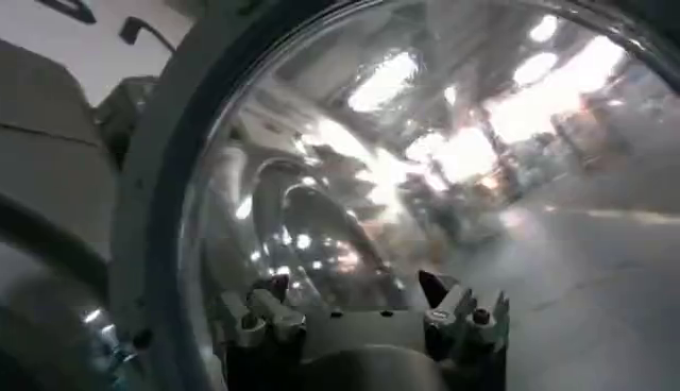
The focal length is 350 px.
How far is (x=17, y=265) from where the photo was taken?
0.924ft

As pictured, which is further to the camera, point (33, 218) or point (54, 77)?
point (54, 77)

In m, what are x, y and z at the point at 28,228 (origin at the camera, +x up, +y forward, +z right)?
(-0.025, 0.297, -0.267)

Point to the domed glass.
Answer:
[446,170]

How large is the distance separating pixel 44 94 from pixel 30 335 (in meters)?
0.287

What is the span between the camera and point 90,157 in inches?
16.00

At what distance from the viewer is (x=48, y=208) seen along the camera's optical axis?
0.319 m

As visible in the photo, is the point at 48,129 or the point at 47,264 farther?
the point at 48,129

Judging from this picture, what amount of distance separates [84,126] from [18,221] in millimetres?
181

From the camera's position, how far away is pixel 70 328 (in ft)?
0.947

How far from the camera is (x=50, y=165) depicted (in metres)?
0.358

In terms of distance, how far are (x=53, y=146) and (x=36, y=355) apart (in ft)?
0.718

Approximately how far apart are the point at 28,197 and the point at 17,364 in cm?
14.0

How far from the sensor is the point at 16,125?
13.95 inches

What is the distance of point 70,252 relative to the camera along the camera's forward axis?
30.7 cm

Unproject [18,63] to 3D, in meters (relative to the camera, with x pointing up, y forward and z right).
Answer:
(0.159, 0.407, -0.376)

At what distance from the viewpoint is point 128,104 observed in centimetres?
55.6
